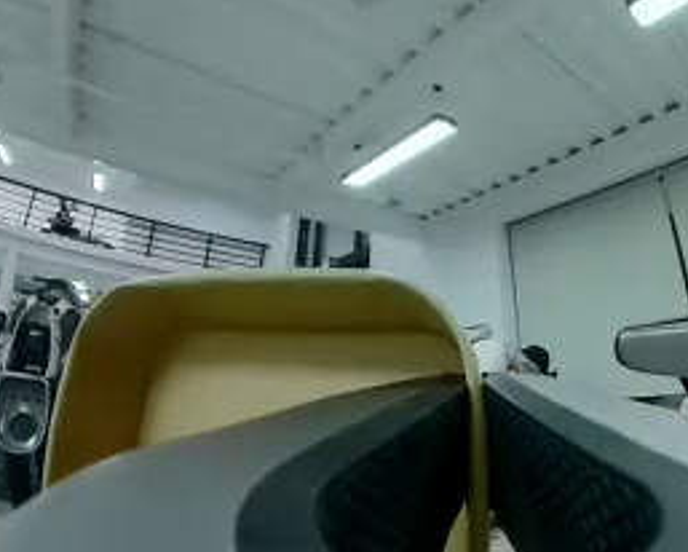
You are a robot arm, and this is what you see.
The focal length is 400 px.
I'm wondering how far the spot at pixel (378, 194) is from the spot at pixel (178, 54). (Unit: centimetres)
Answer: 265.5 centimetres
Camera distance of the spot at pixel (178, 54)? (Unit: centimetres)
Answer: 252.4 centimetres
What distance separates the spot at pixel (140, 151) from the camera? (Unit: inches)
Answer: 146.5 inches
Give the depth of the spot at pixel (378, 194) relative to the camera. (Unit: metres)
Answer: 4.617 metres
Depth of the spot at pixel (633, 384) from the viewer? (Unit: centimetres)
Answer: 297.7 centimetres
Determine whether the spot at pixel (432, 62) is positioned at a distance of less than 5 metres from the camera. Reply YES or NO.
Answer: YES
